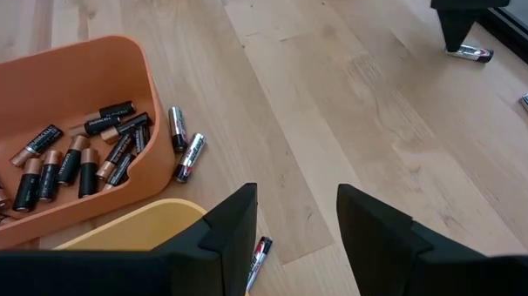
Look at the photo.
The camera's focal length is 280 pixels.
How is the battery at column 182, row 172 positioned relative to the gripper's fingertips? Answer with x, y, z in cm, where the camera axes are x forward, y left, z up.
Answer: (15.0, 9.4, -0.8)
